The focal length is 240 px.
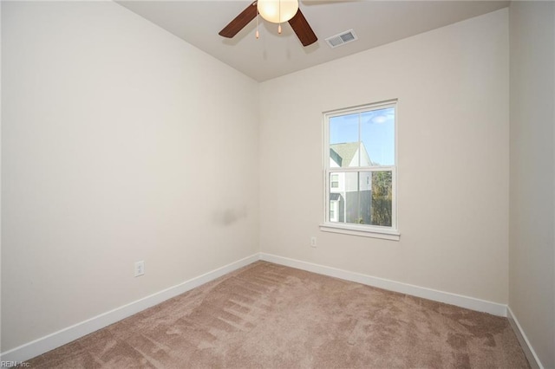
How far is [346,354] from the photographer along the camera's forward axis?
1.66 metres

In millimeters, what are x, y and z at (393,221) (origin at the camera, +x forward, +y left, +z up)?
(2686, -1316, -419)

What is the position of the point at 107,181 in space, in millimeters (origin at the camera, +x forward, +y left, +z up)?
(2014, 1445, 26)

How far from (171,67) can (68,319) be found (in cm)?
241

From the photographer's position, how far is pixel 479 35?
221cm

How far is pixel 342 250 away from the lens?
118 inches

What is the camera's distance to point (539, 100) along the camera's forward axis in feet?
5.06

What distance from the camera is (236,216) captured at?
130 inches

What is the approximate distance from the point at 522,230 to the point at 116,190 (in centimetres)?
330

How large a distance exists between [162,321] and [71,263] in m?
0.86

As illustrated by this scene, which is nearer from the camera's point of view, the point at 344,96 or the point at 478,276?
the point at 478,276

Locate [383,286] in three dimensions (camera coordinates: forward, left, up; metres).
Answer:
(2.68, -1.20, -1.15)

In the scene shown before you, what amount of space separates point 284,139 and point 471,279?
265cm

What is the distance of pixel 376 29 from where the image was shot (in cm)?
242

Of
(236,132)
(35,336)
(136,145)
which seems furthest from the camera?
(236,132)

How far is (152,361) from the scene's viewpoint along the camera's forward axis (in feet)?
5.24

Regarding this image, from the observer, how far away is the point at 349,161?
9.92 feet

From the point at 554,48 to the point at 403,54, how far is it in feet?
4.55

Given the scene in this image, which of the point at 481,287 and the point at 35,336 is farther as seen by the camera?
the point at 481,287

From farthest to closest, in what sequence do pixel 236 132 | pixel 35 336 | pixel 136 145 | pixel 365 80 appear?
pixel 236 132 > pixel 365 80 > pixel 136 145 > pixel 35 336

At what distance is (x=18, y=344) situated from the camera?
1573 millimetres

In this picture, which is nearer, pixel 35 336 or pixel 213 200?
pixel 35 336

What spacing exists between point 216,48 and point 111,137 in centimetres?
156
